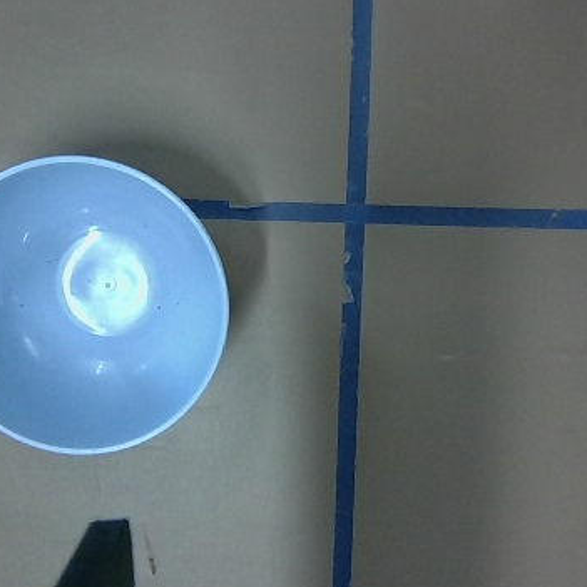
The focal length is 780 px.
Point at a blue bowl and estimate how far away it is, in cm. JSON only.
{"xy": [77, 293], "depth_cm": 39.9}
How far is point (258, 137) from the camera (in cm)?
38.8
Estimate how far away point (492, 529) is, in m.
0.420
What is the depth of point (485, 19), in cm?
38.0
